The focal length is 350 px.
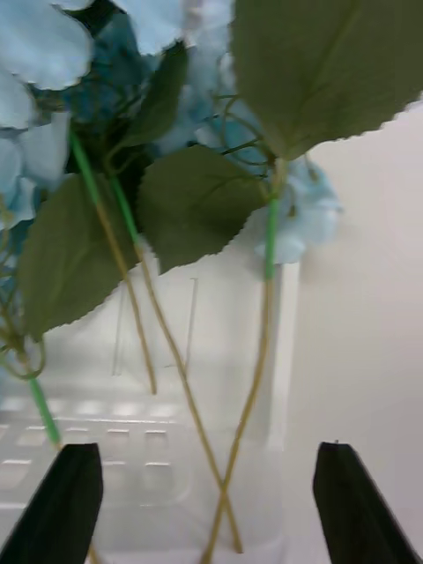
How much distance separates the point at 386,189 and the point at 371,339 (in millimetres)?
133

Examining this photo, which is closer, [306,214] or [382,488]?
[306,214]

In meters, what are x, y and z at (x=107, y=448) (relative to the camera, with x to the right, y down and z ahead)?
(-0.061, 0.099, 0.204)

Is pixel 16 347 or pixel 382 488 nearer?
pixel 16 347

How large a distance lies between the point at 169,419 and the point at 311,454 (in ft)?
0.414

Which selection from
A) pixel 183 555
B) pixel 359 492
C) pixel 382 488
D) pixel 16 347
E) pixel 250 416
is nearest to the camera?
pixel 359 492

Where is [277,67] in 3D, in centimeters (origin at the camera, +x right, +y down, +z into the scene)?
(3.0, -9.6, 15.2)

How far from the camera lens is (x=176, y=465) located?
19.7 cm

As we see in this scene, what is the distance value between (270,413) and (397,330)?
0.145 m

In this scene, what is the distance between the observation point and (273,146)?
17.7 cm

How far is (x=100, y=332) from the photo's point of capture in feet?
0.803

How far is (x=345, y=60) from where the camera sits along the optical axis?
0.147 meters

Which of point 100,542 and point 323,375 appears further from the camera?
point 323,375

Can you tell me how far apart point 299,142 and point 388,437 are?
262mm

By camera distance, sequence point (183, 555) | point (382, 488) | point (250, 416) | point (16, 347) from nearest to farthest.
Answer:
point (183, 555), point (16, 347), point (250, 416), point (382, 488)

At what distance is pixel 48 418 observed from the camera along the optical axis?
220mm

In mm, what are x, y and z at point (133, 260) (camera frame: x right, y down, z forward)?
(-52, -15, 235)

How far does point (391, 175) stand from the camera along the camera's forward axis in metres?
0.303

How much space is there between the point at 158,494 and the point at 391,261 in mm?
258

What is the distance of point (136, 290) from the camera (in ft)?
0.823

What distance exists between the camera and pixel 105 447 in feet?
0.672

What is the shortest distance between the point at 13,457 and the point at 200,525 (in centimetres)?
10.6

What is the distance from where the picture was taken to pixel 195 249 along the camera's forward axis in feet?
0.822
